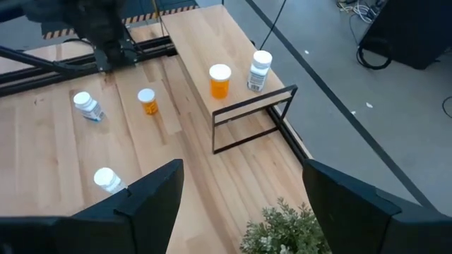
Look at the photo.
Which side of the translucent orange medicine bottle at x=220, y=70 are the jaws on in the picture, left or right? right
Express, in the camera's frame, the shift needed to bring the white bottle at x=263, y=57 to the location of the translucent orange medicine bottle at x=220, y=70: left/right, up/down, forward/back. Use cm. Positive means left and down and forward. (8.8, 2.6, 0.0)
